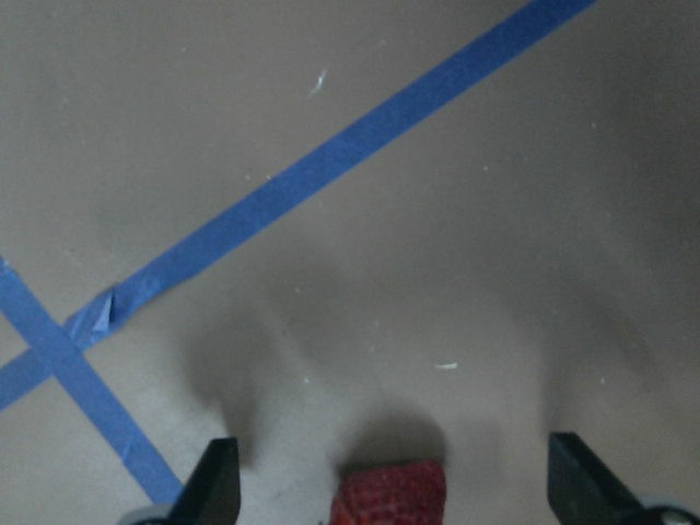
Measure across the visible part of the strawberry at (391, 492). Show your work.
True span ≈ 3.0 cm
Edge pixels: (337, 492), (445, 492)
Span in the image = 445 - 337 = 108 px
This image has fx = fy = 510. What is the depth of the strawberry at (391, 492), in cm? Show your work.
Depth = focal length · true span / span in the image = 510 · 3.0 / 108 = 14.2 cm
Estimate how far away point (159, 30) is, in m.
0.132
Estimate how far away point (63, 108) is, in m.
0.133
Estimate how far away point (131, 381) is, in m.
0.144
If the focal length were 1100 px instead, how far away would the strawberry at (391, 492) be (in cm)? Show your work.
Depth = focal length · true span / span in the image = 1100 · 3.0 / 108 = 30.6 cm
